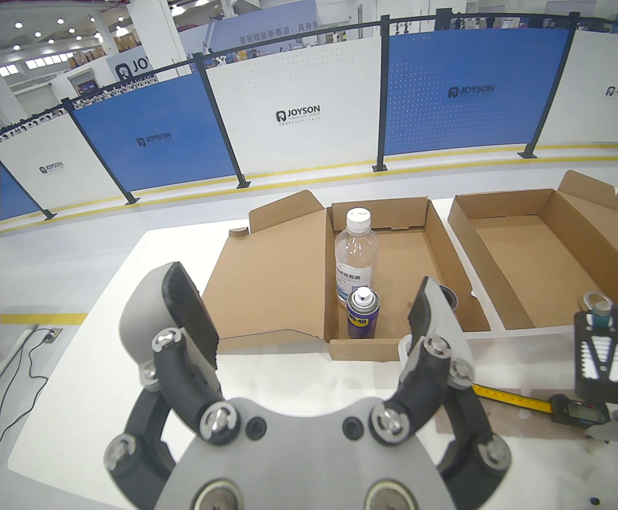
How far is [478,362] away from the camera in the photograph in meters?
0.32

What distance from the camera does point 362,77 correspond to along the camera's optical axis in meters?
1.85

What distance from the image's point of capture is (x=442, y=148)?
223.1cm

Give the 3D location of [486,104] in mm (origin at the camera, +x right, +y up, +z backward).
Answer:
(1606, 1413, -1897)

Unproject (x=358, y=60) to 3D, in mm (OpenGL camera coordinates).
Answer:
(437, 1640, -1767)

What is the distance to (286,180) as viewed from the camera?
2423mm

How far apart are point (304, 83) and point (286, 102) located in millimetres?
209

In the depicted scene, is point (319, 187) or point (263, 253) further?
point (319, 187)

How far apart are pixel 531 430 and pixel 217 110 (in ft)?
8.74

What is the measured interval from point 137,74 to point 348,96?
6.723 feet

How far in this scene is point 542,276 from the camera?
0.39 metres

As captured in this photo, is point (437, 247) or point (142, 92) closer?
point (437, 247)

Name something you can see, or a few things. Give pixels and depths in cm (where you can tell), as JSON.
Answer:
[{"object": "spray can", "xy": [363, 309], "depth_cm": 29.7}, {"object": "upright clear bottle", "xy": [355, 256]}]

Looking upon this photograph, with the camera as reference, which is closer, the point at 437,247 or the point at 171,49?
the point at 437,247

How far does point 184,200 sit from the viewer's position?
2505mm

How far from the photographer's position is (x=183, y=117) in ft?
6.93

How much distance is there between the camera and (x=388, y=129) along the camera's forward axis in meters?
2.13

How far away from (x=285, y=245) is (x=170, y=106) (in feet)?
7.98
